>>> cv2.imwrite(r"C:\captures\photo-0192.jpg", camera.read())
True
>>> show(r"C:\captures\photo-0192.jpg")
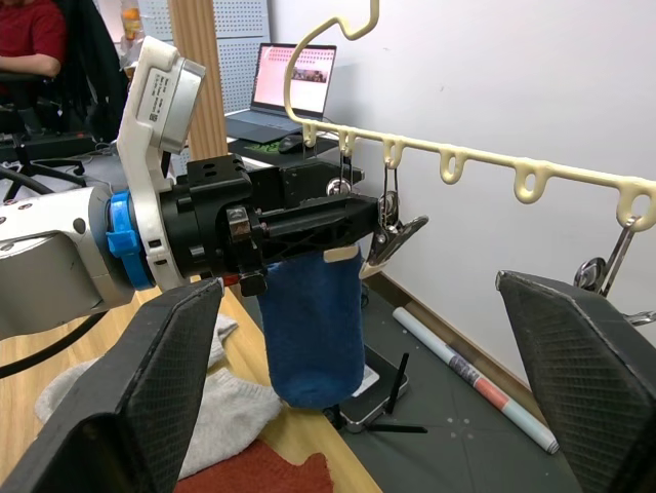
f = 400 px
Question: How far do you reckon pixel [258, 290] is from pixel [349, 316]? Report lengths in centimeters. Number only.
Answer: 11.3

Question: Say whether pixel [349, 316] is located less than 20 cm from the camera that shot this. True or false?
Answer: false

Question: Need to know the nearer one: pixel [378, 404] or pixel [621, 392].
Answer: pixel [621, 392]

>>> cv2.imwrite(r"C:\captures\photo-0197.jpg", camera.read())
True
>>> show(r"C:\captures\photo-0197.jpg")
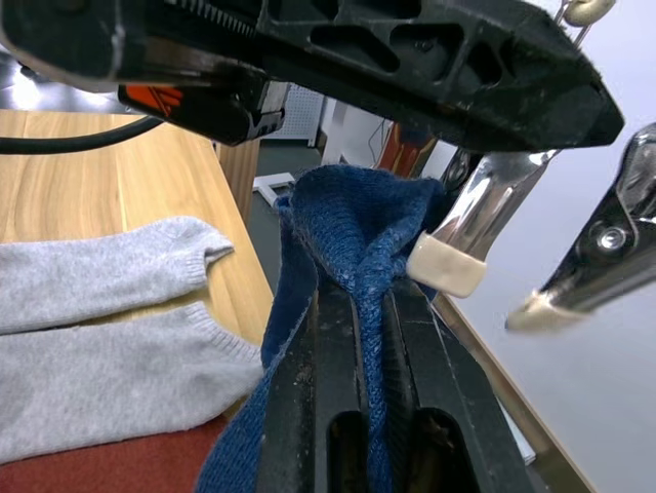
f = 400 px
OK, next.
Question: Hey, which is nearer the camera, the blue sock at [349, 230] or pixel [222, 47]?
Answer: pixel [222, 47]

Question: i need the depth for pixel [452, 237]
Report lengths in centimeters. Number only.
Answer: 9.5

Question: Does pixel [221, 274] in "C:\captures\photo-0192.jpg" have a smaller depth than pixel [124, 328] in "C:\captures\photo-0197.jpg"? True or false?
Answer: true

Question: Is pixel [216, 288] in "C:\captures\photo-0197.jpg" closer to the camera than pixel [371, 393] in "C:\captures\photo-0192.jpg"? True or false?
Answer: true

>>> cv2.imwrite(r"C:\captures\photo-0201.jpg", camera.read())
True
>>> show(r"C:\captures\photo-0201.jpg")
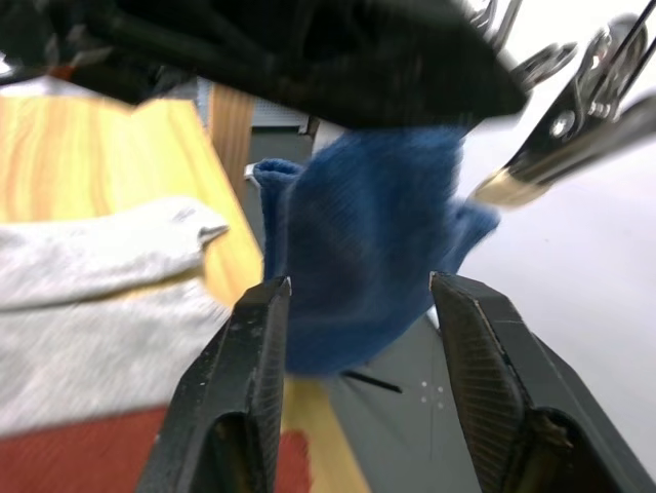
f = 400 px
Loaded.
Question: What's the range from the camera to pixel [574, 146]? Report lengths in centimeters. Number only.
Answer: 10.1

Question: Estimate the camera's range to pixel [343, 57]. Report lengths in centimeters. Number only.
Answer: 7.3

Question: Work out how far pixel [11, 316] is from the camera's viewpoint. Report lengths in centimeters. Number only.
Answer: 23.5

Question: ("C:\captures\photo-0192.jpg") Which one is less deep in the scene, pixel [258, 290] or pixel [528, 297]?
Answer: pixel [528, 297]

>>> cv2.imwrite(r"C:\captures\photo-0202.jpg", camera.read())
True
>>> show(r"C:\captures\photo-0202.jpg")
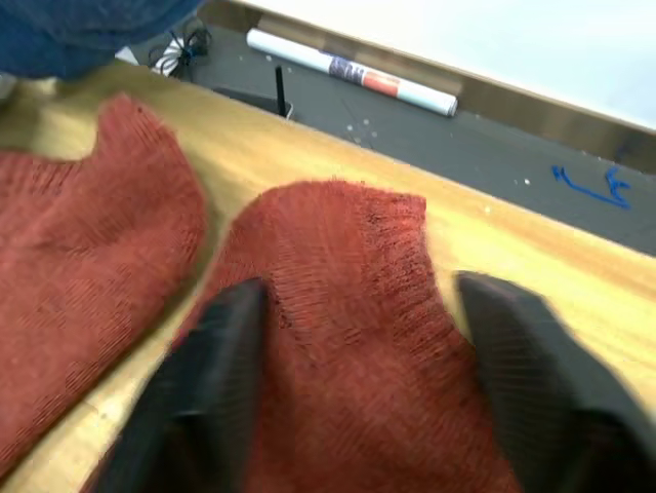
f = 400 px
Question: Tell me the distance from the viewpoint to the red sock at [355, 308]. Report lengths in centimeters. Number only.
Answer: 9.5

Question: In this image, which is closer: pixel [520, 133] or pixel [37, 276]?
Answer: pixel [37, 276]

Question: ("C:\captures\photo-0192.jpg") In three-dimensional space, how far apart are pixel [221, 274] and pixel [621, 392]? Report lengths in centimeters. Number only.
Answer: 17.6

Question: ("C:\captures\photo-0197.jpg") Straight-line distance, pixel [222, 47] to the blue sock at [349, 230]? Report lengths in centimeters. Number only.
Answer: 4.9

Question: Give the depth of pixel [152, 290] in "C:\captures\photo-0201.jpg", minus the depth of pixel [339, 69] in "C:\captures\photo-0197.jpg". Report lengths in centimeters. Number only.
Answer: 21.0

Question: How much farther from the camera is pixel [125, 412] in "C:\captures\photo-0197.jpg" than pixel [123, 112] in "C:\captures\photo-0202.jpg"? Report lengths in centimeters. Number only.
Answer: 10.0

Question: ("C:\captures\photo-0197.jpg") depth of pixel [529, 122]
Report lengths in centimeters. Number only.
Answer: 7.1

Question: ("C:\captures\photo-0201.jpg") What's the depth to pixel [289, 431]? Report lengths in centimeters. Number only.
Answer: 21.1

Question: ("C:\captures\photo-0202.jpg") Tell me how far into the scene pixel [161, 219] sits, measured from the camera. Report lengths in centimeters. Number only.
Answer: 10.5

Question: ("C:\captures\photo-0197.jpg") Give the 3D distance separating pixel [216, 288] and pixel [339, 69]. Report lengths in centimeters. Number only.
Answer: 25.9

